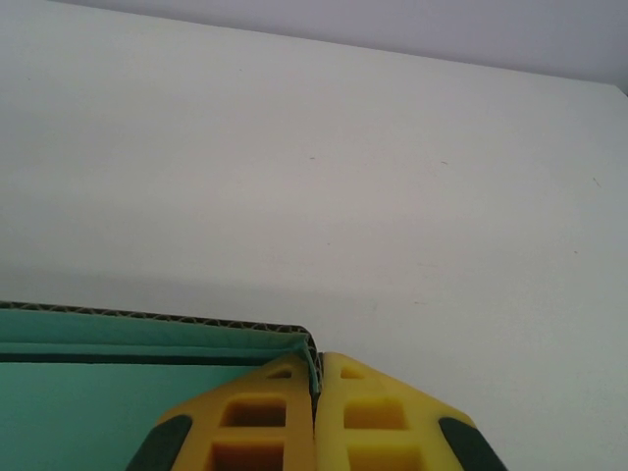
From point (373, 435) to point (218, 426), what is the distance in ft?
0.082

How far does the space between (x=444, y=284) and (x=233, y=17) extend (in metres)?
0.430

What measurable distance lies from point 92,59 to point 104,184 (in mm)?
195

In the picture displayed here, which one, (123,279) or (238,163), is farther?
(238,163)

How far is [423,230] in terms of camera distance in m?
0.295

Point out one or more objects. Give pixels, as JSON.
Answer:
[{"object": "box", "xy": [147, 340]}]

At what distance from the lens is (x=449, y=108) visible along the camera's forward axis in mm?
430

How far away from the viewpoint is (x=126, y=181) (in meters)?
0.282

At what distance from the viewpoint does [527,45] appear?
1.700ft

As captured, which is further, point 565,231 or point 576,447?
point 565,231

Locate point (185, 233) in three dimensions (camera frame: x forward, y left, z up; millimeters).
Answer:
(258, 88, 1)

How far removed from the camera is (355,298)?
9.61 inches

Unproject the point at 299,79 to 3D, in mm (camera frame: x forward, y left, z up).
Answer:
(422, 18, 171)

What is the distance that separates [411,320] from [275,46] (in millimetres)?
380

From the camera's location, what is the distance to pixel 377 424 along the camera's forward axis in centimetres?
7.3

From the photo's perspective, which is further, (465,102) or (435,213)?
(465,102)

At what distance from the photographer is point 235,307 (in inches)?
8.96

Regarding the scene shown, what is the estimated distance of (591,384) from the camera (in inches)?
9.00
